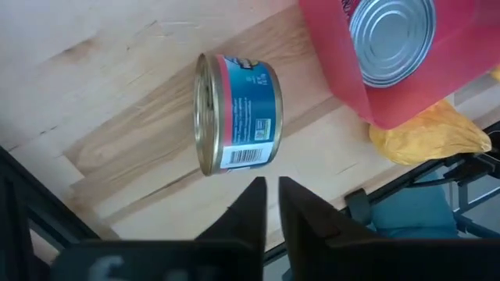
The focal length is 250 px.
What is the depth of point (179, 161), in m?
0.233
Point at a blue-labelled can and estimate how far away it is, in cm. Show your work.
Pixel: (235, 113)
Endpoints: (237, 58), (237, 168)
Apparent size = 168 - 58 = 110 px
Physical size ≈ 7.0 cm
Distance from the camera = focal length * physical size / apparent size = 250 * 7.0 / 110 = 15.9 cm
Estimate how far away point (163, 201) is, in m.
0.245
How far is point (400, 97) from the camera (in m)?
0.213
